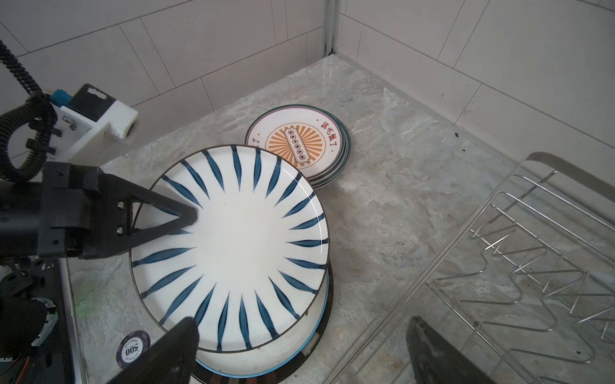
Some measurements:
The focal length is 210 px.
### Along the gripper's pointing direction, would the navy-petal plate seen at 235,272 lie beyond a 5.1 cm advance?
yes

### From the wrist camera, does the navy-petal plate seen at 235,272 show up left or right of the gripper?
left

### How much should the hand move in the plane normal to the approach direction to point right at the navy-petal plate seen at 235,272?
6.3 cm to the left, then 7.7 cm down

